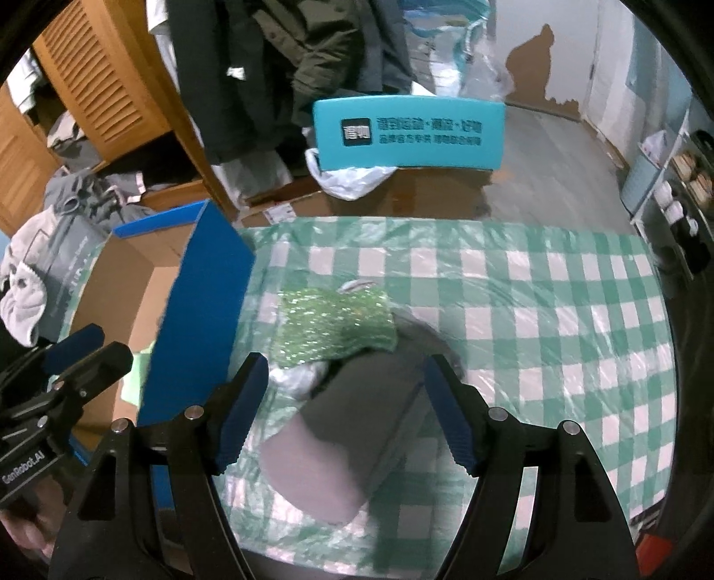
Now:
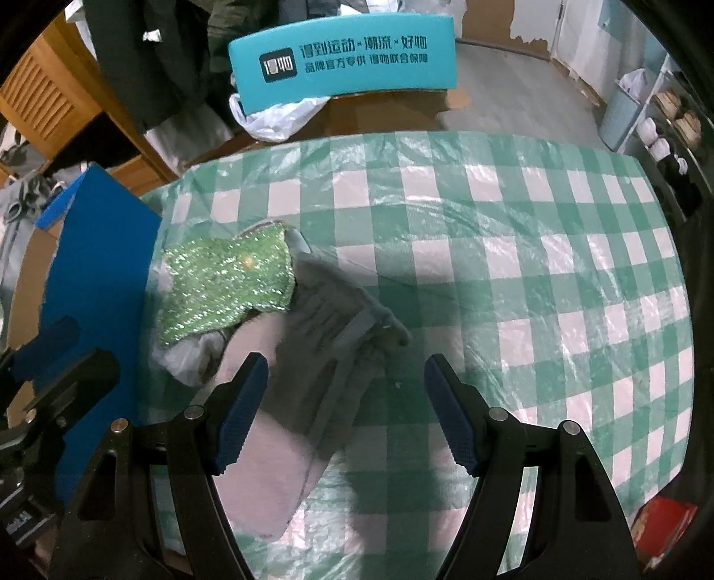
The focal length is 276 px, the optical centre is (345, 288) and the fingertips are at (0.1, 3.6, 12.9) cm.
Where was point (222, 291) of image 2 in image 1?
[341, 332]
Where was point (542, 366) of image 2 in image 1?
[549, 402]
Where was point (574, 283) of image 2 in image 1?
[577, 343]
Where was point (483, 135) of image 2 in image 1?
[522, 225]
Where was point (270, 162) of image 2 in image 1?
[361, 230]
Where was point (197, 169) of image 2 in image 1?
[293, 221]
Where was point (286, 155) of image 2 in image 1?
[374, 226]
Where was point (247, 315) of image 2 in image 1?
[359, 352]
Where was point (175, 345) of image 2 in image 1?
[292, 368]
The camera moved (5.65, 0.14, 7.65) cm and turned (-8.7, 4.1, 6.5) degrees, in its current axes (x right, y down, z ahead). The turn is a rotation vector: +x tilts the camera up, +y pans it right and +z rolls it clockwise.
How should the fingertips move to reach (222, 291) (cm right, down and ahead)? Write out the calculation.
Same point in image 1: (341, 332)
Lens distortion: too large to triangulate
Depth by eye: about 15.5 cm
Right of the camera: about -7.4 cm
Down from the camera: about 0.2 cm
Offset = (right, down, depth) - fingertips = (-7.4, 0.2, 15.5) - (0.1, 3.6, 12.9) = (-7.5, -3.4, 2.6) cm
Is that point where the fingertips would close? no
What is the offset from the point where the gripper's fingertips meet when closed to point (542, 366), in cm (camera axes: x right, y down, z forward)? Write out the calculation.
Same point in image 1: (549, 402)
Lens distortion: too large to triangulate
Depth by eye: about 16.8 cm
Right of the camera: about 15.4 cm
Down from the camera: about 6.1 cm
Offset = (right, down, depth) - fingertips = (15.4, 6.1, 16.8) - (0.1, 3.6, 12.9) = (15.3, 2.5, 3.9) cm
Is that point where the fingertips would close? no
